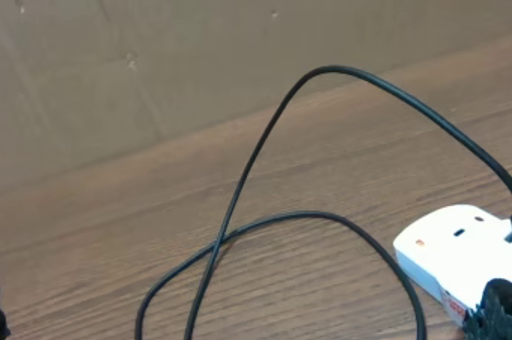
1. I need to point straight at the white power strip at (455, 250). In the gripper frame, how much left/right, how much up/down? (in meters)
0.124 right; 0.116 down
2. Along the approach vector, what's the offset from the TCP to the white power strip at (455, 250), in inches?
6.2
